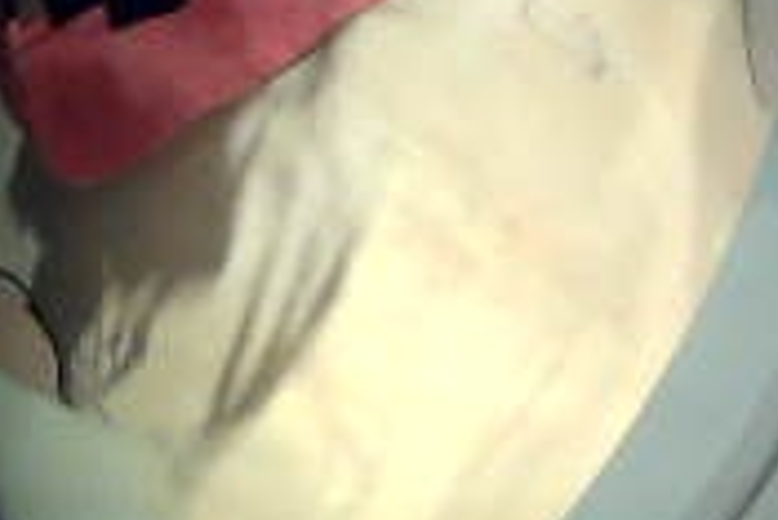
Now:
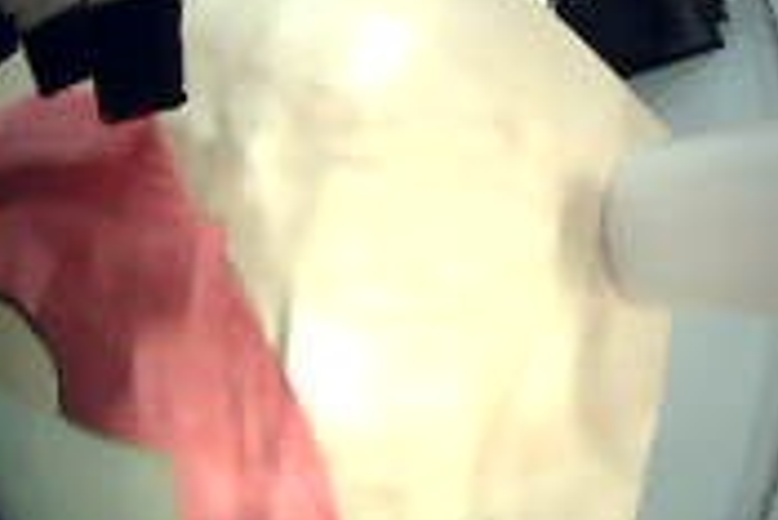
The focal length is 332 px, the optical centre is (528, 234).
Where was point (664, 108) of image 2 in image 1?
hidden
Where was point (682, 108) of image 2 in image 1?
out of view
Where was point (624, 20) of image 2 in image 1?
out of view
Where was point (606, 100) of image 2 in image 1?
out of view
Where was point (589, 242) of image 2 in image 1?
out of view
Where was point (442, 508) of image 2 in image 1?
out of view
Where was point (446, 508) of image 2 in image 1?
out of view
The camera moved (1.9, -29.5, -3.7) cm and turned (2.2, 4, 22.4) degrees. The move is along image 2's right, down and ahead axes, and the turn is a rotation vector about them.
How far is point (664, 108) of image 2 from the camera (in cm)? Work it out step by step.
Same point in image 1: hidden, so can't triangulate
Estimated depth ≈ 101.8 cm
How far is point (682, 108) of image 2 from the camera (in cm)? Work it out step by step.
Same point in image 1: out of view, so can't triangulate
Estimated depth ≈ 97.0 cm
